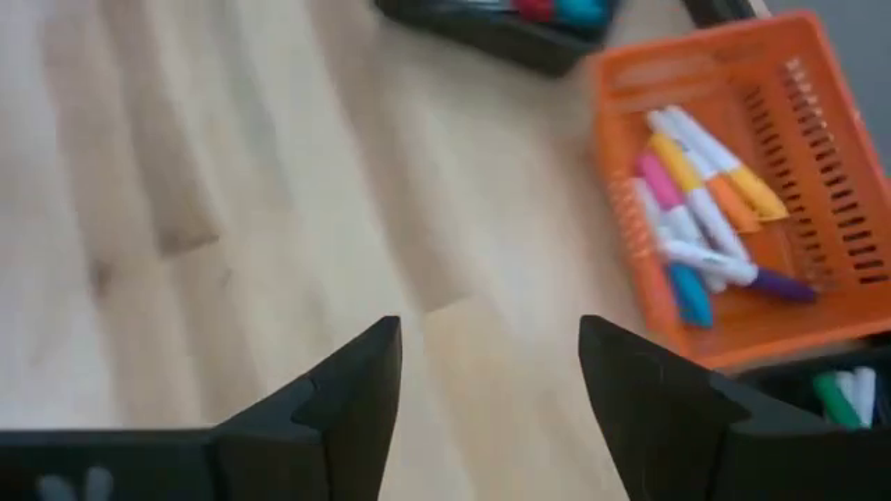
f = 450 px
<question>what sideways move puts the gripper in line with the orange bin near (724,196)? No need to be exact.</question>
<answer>14 centimeters right</answer>
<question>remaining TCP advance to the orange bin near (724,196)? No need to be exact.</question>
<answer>14 centimeters</answer>
